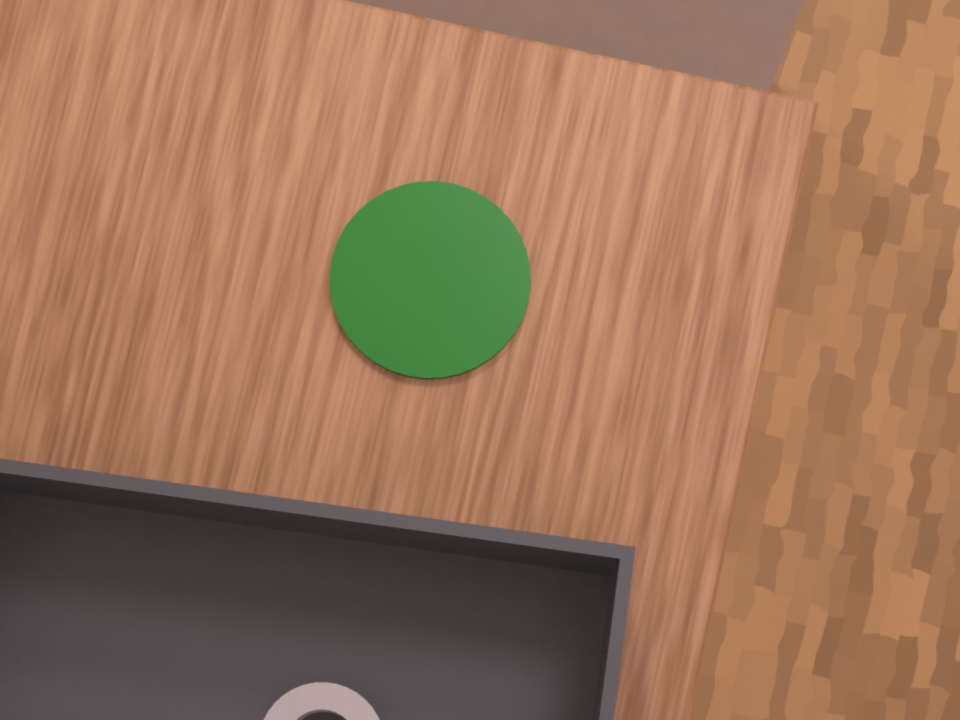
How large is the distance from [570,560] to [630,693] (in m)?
0.075

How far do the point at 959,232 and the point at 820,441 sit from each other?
7.47 inches

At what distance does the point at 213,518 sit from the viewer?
122.3cm

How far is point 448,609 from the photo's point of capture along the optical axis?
1.225 metres

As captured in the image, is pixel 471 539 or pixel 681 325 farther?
pixel 681 325

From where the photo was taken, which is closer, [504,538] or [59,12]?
[504,538]

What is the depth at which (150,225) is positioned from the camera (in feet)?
4.131

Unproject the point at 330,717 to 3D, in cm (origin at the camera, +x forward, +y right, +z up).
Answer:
(121.6, -6.6, -15.9)

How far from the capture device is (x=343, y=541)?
123.0cm

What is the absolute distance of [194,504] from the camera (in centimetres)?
117.9

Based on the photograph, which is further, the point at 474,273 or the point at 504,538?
the point at 474,273

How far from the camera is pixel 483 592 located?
48.27 inches

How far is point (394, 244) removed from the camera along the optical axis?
125.4cm

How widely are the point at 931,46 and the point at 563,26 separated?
29.1 cm

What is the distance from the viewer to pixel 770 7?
72.15 inches

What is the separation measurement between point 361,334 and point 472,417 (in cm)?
6.3

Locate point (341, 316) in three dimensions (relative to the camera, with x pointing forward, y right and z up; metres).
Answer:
(1.248, -0.063, 0.020)

